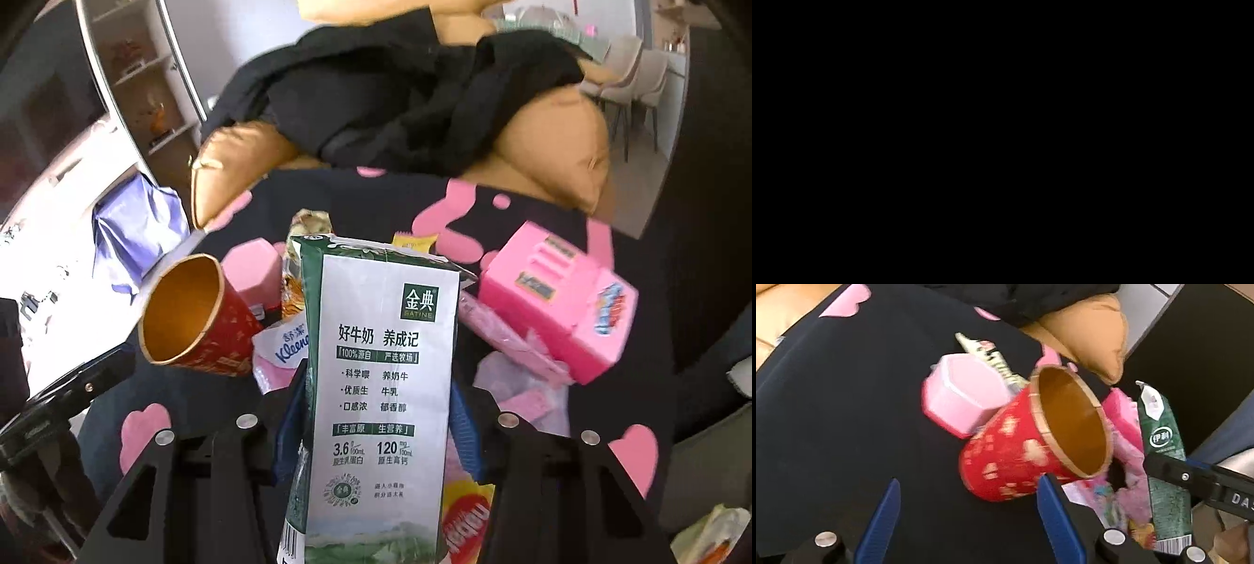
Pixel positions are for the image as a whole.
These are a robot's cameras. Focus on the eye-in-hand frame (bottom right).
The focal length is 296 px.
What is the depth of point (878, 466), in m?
0.175
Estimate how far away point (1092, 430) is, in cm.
17.8
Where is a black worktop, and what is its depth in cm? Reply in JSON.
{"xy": [802, 440], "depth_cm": 15.8}
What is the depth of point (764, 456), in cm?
13.7
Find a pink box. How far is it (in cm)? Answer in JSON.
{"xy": [956, 396], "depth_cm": 21.2}
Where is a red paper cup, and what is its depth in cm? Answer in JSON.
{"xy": [1027, 449], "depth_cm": 14.5}
